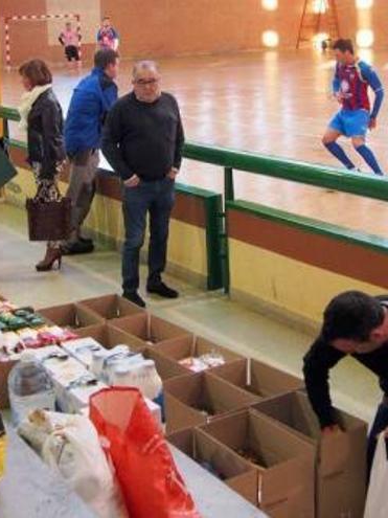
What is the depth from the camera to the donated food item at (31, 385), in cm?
347.7
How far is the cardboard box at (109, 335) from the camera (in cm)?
442.2
